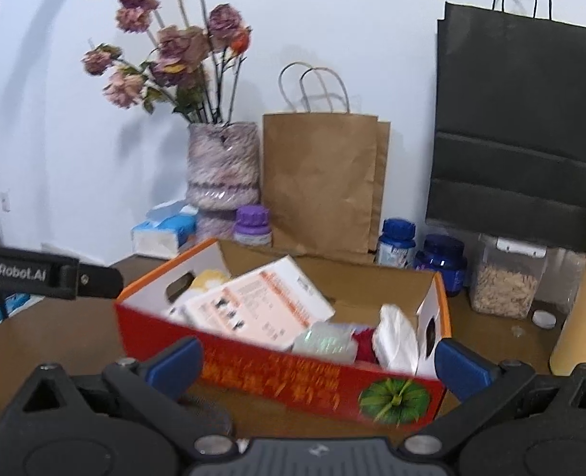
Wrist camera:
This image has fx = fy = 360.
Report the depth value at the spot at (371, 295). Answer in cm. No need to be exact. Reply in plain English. Relative to the camera, the spot at (371, 295) sits at a depth of 49 centimetres.
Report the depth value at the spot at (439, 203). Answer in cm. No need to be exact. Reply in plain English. Relative to the camera, the spot at (439, 203) sits at a depth of 46 centimetres.
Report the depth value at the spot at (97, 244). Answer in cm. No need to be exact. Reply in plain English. Relative to the camera, the spot at (97, 244) sits at a depth of 97 centimetres.
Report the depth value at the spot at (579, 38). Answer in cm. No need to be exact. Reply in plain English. Relative to the camera, the spot at (579, 38) sits at a depth of 31 centimetres.
